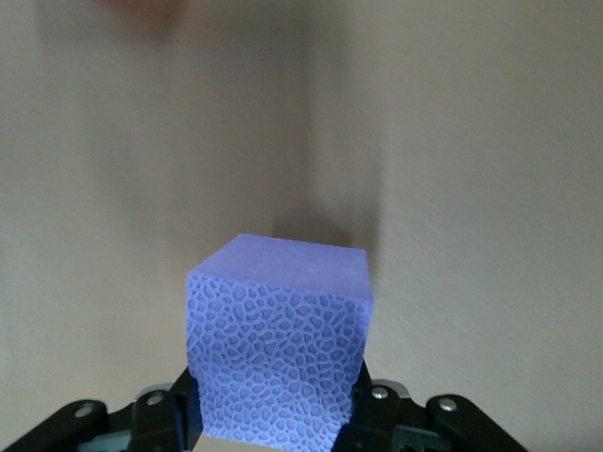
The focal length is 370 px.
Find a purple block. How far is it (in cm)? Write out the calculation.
Location: (279, 310)
Edge pixels: (188, 331), (361, 355)
Span in the image = √((361 - 188)² + (355 - 331)²) = 175 px
Actual span ≈ 5.6 cm
Distance from the camera = focal length × actual span / span in the image = 370 × 5.6 / 175 = 11.8 cm
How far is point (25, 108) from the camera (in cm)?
18.1
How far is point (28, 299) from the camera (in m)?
0.202
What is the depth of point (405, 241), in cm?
18.3
